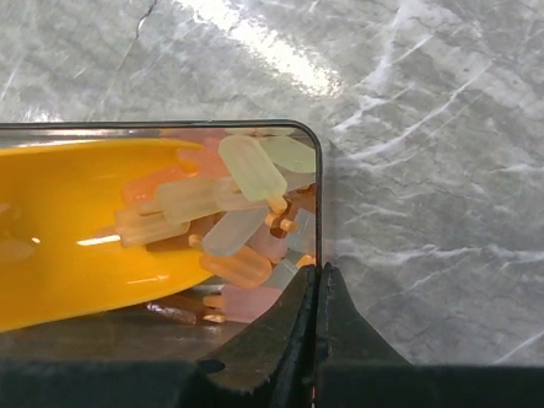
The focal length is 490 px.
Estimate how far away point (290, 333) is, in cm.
9.2
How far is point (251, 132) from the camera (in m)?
0.190
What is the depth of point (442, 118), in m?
0.187
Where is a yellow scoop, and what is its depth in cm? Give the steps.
Position in the image: (22, 257)
Opposite edges: (58, 145), (73, 316)
Span in pixels = √((73 - 58)² + (316 - 145)²) = 172 px
True span ≈ 6.4 cm
Depth = focal length × true span / span in pixels = 490 × 6.4 / 172 = 18.2 cm
